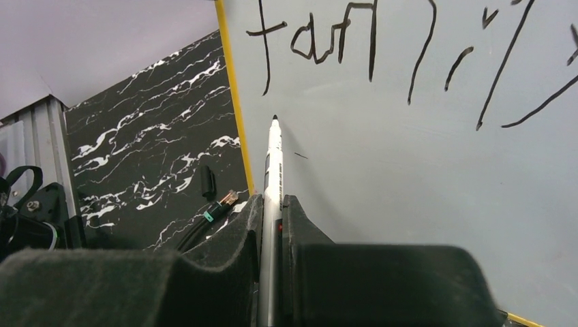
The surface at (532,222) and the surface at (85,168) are 510 mm apart.
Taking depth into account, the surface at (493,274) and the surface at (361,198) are 107 mm apart.
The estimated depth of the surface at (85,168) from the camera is 427 mm.
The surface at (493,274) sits 210 mm from the camera.
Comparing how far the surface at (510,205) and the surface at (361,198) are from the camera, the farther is the surface at (361,198).
